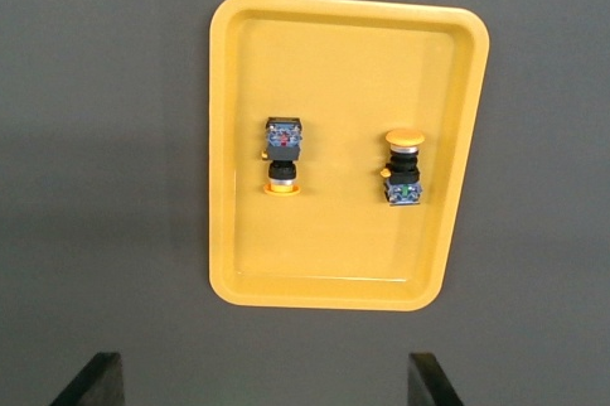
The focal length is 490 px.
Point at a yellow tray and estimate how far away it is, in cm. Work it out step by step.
Position in the image: (362, 69)
Endpoints: (336, 306), (351, 2)
Apparent size = √((351 − 336)² + (306 − 2)²) = 304 px
True size ≈ 32.8 cm
Depth = focal length × true size ÷ apparent size = 490 × 32.8 ÷ 304 = 52.9 cm
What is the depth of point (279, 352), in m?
0.62
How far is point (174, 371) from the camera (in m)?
0.62
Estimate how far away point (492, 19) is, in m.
0.48
